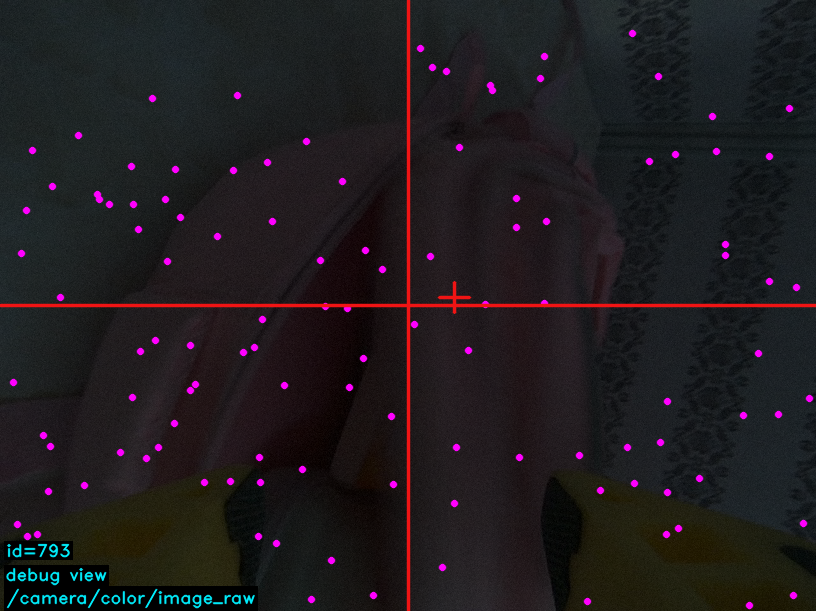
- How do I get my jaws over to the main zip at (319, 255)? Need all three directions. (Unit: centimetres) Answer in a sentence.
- It's 2.6 centimeters to the left, 1.9 centimeters up and 7.6 centimeters forward.
